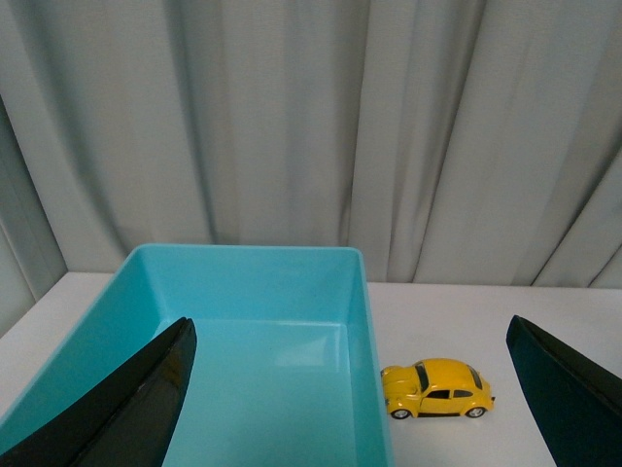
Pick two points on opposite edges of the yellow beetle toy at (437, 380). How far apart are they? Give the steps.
Actual span: about 5.1 cm
Opposite edges: (437, 358), (438, 416)
Span in the image = sqrt((438 - 437)^2 + (416 - 358)^2) = 58 px
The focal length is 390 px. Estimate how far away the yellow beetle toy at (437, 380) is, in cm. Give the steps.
Distance from the camera = focal length * actual span / span in the image = 390 * 5.1 / 58 = 34.3 cm
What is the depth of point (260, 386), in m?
0.384
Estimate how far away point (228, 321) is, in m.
0.458
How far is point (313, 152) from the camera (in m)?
0.421
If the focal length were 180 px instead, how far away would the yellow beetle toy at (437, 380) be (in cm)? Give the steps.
Distance from the camera = focal length * actual span / span in the image = 180 * 5.1 / 58 = 15.8 cm
